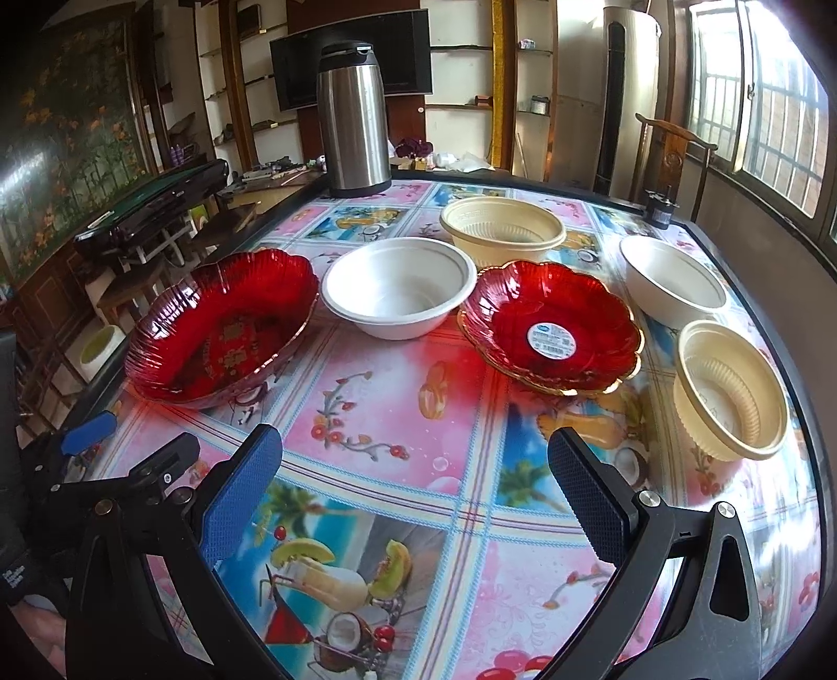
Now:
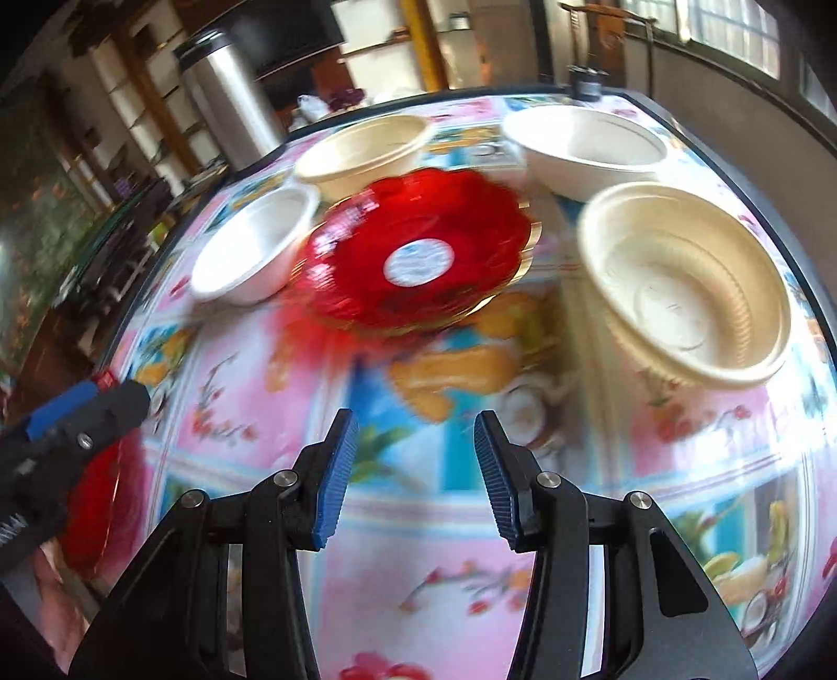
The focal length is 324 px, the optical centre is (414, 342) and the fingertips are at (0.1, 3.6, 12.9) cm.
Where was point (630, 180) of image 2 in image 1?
[700, 317]
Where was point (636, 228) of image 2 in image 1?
[699, 353]
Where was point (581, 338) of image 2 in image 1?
[660, 421]
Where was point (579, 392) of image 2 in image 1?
[659, 456]
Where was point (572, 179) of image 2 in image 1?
[659, 304]
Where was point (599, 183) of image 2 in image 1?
[680, 314]
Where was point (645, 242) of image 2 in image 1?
[702, 363]
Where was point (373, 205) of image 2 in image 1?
[517, 283]
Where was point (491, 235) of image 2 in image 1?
[608, 336]
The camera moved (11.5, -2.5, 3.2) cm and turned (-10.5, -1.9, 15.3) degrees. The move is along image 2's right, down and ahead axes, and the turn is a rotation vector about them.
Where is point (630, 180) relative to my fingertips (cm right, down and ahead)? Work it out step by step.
Match in image 1: (700, 317)
Lens distortion: too large to triangulate
Depth by eye ≈ 16.9 cm
Right of the camera ≈ 15.2 cm
Down from the camera ≈ -11.4 cm
From the fingertips = (right, down, depth) - fingertips = (15.2, -11.4, 16.9) - (0.1, 3.6, 12.9) = (15.1, -15.0, 4.0) cm
Between the fingers? no
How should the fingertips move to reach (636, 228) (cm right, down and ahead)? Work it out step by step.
Match in image 1: (699, 353)
Lens distortion: too large to triangulate
Depth by eye ≈ 16.5 cm
Right of the camera ≈ 14.5 cm
Down from the camera ≈ -7.4 cm
From the fingertips = (right, down, depth) - fingertips = (14.5, -7.4, 16.5) - (0.1, 3.6, 12.9) = (14.4, -11.0, 3.6) cm
Between the fingers? no
